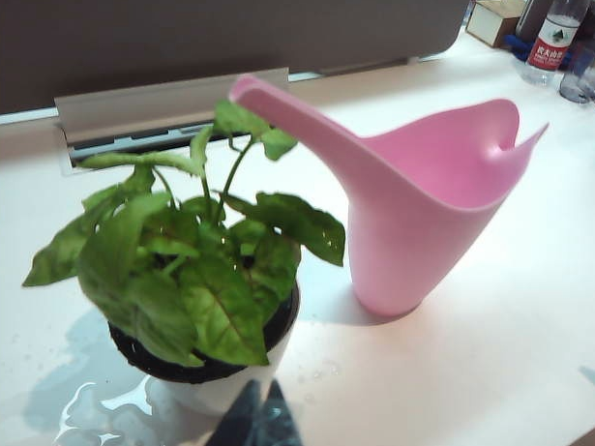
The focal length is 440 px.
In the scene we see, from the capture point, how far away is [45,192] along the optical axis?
0.591m

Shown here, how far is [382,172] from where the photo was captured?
0.292 meters

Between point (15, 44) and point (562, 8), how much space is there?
0.945m

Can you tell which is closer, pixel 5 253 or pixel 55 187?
pixel 5 253

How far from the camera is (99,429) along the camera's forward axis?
386mm

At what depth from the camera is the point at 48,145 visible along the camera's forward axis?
0.663 meters

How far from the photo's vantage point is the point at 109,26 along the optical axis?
0.646 metres

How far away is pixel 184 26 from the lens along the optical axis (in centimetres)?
69.2

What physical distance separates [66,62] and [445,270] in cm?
60.4

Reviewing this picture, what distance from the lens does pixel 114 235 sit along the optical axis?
0.201m

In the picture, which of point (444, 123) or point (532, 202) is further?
point (532, 202)

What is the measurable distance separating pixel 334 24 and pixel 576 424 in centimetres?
71.1

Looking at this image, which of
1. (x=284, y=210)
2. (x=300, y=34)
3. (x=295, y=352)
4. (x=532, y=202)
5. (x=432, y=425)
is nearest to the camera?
(x=284, y=210)

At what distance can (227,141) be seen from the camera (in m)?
0.709

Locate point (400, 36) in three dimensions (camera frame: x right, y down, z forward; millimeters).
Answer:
(210, -382, 896)

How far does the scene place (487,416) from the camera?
0.418 m

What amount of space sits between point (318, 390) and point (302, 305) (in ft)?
0.321

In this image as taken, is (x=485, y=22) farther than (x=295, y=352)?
Yes

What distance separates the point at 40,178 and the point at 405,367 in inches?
20.91

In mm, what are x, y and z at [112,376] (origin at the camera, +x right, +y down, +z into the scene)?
(-173, 145, 419)

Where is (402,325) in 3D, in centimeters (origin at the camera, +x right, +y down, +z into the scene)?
(11.7, 11.3, 48.4)

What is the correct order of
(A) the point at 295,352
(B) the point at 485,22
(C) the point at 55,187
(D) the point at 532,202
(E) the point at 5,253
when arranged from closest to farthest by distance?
(A) the point at 295,352
(E) the point at 5,253
(C) the point at 55,187
(D) the point at 532,202
(B) the point at 485,22

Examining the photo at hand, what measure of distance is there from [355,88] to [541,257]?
47.6cm
